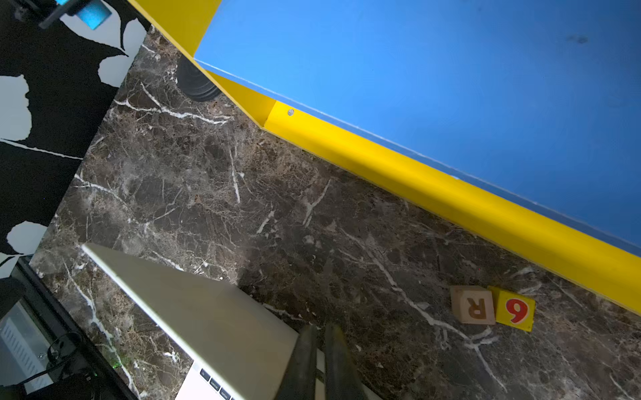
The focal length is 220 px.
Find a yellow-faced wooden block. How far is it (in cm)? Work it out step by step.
Location: (512, 306)
Edge pixels: (504, 324), (514, 293)
Span in pixels = √((514 - 504)² + (324 - 293)²) = 33 px
Real span ≈ 3.0 cm
Distance from the camera = focal length · real span / span in pixels = 220 · 3.0 / 33 = 20.0 cm
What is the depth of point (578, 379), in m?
0.218
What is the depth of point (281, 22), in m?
0.192
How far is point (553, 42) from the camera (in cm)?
13.6
